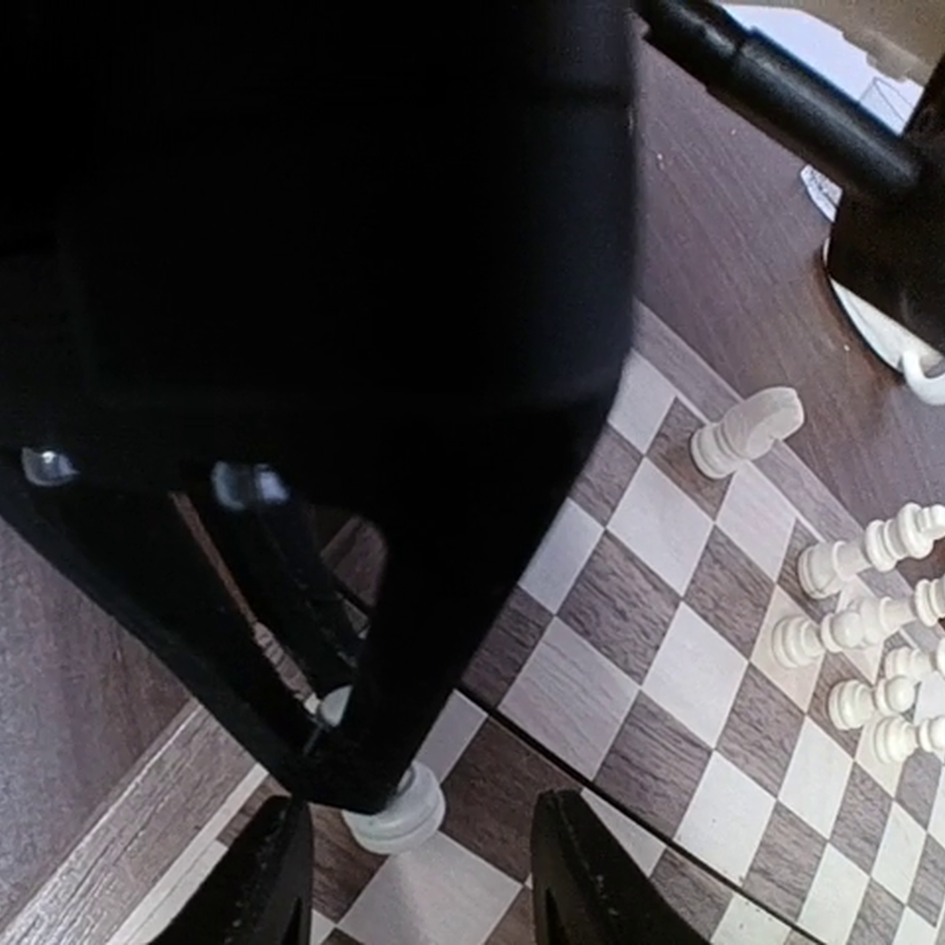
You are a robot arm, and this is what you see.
Query: Is the pawn seen at (896, 739) beyond where the jaws end up after a 1.4 inches advance along their pointing direction? (yes/no)
Result: Yes.
Query: How far is the cream wooden chessman seen at (760, 422) displaced vertically from the end effector's aim, in the end effector frame?
Result: 1.2 inches up.
Query: How far does the cream wooden chessman seen at (760, 422) sit to either side of the jaws?
Result: 3.7 inches right.
Query: Where's the pawn seen at (896, 739) relative to the claw, left or right?
Result: Right.
Query: After a 1.7 inches push forward along its pointing axis, is the end effector still shy of the cream wooden chessman seen at (760, 422)? (yes/no)
Result: Yes.
